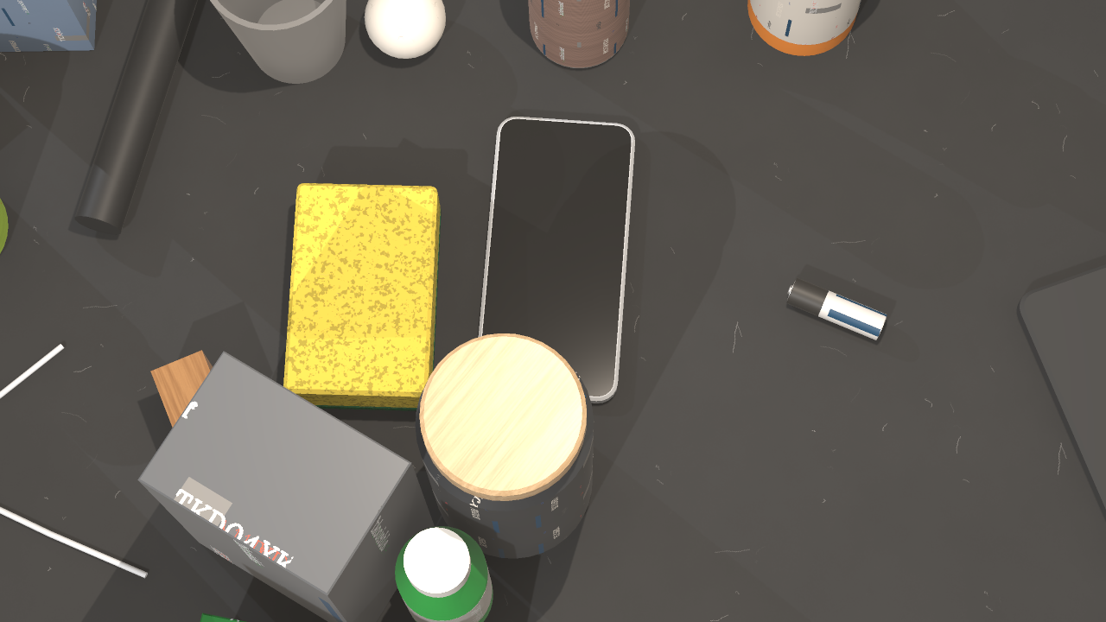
Length of the straight line joining the bottle at (444, 577) and the ball at (405, 26)? A rough figure will do.
Answer: 31 centimetres
Find the distance between the sponge at (363, 295) and the camera. A rough figure will do.
Answer: 109 centimetres
Which sits in front relative to the camera, the box at (289, 493) or the ball at (405, 26)?
Answer: The box
